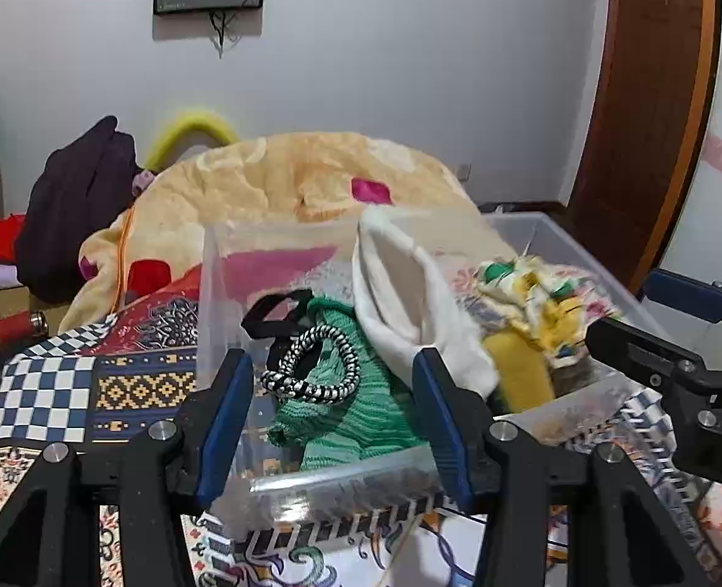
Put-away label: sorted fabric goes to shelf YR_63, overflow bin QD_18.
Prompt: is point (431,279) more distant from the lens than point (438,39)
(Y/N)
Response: N

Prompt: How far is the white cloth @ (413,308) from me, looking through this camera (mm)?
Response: 167 millimetres

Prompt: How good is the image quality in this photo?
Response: The scene is adequately lit, but the picture looks somewhat soft and grainy.

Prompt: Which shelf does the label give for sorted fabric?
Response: Shelf YR_63

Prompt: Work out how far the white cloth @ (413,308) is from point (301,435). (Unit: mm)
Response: 72 millimetres

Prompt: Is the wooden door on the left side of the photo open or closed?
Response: The wooden door is on the right, not the left.

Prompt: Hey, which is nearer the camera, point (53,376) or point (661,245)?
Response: point (53,376)

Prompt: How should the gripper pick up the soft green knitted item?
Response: Pinch a loose fold of it gently and lift slowly so the knit doesn't snag.

